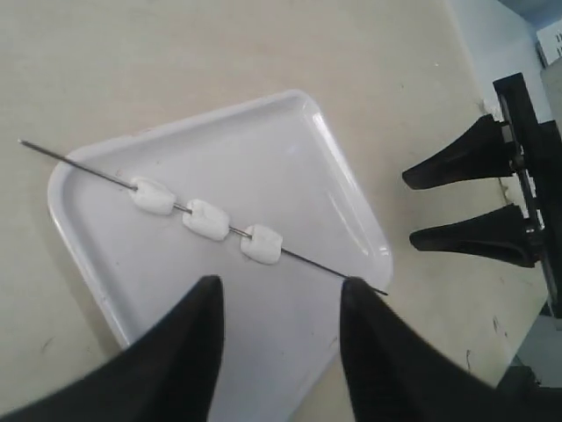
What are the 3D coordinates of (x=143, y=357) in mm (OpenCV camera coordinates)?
(-24, 29, 77)

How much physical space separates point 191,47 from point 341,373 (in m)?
0.27

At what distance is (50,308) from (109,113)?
0.368 ft

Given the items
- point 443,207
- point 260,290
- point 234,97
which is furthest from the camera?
point 443,207

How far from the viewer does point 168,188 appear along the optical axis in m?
0.27

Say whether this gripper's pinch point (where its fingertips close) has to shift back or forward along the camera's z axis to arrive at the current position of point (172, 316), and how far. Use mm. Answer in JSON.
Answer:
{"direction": "back", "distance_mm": 27}

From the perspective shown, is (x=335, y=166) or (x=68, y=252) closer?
(x=68, y=252)

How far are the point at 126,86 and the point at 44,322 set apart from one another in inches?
5.60

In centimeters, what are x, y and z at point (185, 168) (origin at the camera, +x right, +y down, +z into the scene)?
(-6.1, -1.5, 27.9)

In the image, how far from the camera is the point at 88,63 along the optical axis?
0.25 m

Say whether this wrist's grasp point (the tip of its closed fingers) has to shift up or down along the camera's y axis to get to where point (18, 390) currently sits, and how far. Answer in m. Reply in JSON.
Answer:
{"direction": "down", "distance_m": 0.052}

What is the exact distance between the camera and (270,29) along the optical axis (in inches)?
15.71

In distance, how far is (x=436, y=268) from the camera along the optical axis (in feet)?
1.59

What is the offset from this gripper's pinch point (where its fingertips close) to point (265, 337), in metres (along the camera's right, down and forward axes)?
(-0.011, 0.063, 0.163)

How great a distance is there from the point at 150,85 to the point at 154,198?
0.08 meters

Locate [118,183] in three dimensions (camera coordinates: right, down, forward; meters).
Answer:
(-0.089, -0.004, 0.240)

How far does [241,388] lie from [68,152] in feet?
0.55

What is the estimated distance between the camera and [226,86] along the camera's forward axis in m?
0.33

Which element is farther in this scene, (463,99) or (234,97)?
(463,99)

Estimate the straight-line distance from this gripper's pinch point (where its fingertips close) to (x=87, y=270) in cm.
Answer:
13.0

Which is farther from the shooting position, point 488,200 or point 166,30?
point 488,200

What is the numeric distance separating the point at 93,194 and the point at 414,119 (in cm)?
44.9

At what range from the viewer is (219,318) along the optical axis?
11.3 centimetres

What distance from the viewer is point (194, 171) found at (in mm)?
283

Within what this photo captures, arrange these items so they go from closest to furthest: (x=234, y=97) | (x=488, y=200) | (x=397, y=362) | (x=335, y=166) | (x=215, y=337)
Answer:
(x=397, y=362) < (x=215, y=337) < (x=234, y=97) < (x=335, y=166) < (x=488, y=200)

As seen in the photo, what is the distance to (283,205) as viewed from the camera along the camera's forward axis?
334 mm

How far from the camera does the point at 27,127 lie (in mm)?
218
